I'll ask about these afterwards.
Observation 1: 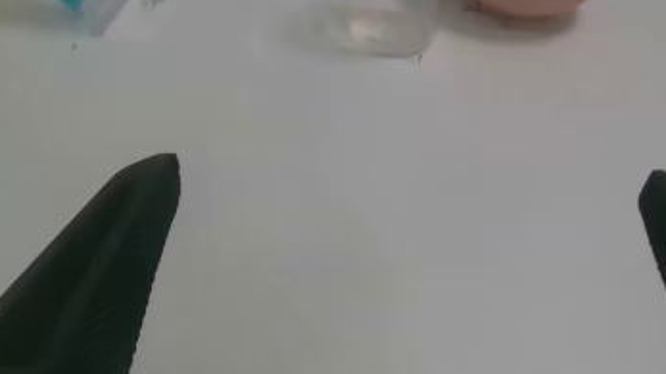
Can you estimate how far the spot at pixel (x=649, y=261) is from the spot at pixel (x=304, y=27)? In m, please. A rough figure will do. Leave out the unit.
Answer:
0.30
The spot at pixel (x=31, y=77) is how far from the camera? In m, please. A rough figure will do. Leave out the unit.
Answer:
0.42
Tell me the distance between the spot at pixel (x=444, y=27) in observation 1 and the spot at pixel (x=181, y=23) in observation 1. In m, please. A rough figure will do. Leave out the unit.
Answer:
0.20
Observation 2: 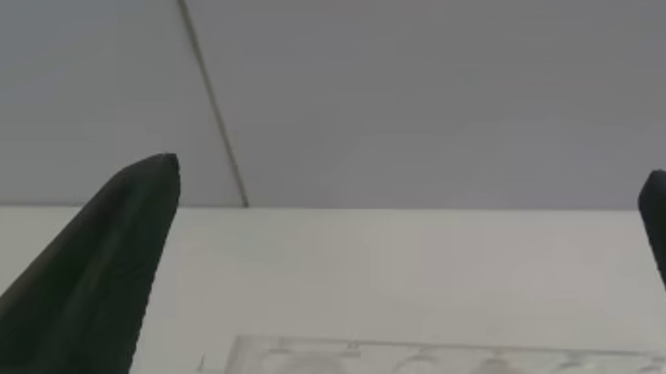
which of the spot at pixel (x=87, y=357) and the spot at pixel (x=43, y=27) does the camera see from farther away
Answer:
spot at pixel (x=43, y=27)
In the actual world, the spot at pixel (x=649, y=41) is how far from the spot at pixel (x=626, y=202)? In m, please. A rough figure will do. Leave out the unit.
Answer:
0.13
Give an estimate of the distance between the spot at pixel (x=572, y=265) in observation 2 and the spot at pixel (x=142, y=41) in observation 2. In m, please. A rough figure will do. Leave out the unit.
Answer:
0.33
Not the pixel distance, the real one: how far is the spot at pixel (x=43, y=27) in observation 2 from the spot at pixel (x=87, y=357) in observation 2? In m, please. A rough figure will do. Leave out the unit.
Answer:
0.42
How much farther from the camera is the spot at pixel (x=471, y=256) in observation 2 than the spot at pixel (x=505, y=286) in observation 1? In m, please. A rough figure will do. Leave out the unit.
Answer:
0.14
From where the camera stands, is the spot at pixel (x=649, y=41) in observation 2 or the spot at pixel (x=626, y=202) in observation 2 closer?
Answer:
spot at pixel (x=649, y=41) in observation 2
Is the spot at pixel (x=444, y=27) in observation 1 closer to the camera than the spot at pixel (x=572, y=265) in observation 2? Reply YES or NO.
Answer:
NO
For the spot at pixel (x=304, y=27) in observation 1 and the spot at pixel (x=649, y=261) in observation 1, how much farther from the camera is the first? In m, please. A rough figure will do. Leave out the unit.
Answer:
0.17
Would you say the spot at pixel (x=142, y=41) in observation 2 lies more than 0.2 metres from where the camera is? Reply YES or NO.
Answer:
YES
